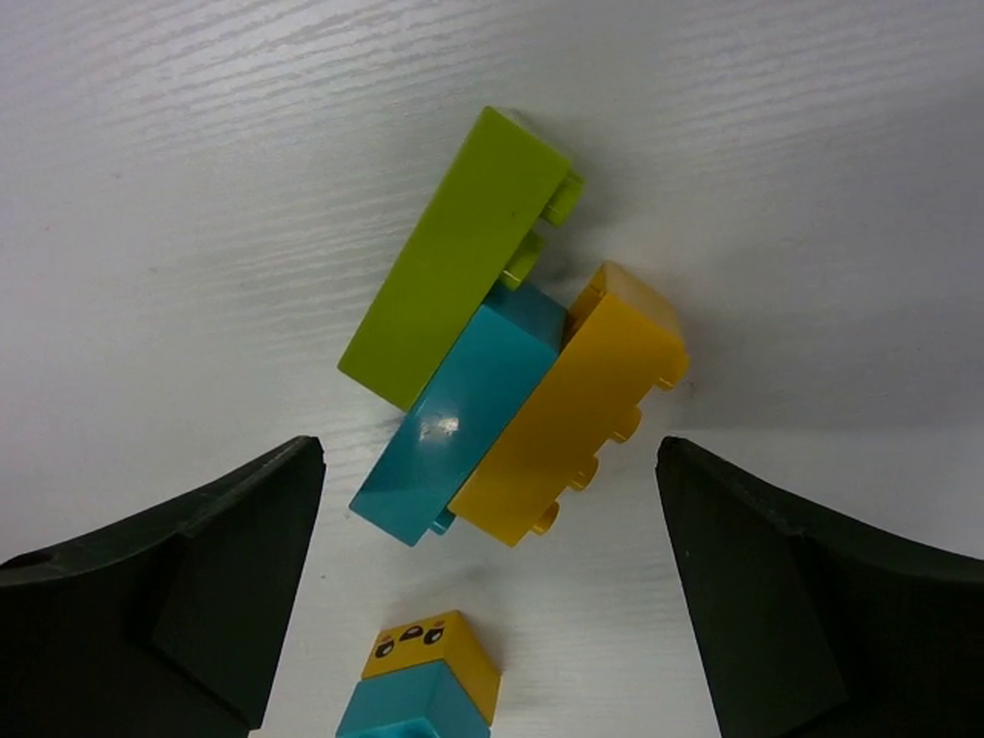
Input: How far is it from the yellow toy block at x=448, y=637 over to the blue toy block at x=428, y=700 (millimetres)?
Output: 22 millimeters
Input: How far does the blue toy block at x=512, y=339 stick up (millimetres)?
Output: Its top is 31 millimeters up.
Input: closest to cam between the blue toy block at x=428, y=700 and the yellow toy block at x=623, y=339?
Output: The yellow toy block sits closer.
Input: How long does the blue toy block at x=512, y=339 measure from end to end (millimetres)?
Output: I'd put the blue toy block at x=512, y=339 at 69 millimeters.
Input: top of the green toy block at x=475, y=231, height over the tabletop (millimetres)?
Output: Its top is 30 millimeters up.
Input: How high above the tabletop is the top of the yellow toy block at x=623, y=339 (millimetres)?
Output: Its top is 30 millimeters up.
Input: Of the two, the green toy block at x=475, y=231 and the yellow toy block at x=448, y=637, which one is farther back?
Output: The yellow toy block, it's more distant.
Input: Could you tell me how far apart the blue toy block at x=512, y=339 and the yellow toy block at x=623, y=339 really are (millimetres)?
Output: I get 22 millimeters.
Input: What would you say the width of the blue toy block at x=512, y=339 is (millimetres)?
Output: Around 19 millimeters across.
